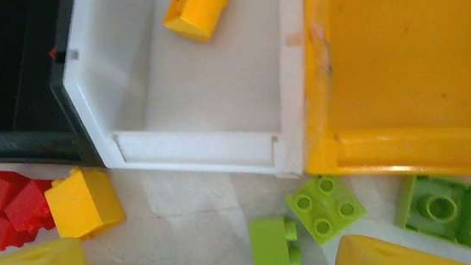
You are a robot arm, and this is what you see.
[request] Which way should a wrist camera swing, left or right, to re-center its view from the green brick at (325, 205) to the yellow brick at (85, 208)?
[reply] left
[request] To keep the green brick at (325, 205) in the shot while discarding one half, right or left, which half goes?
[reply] left
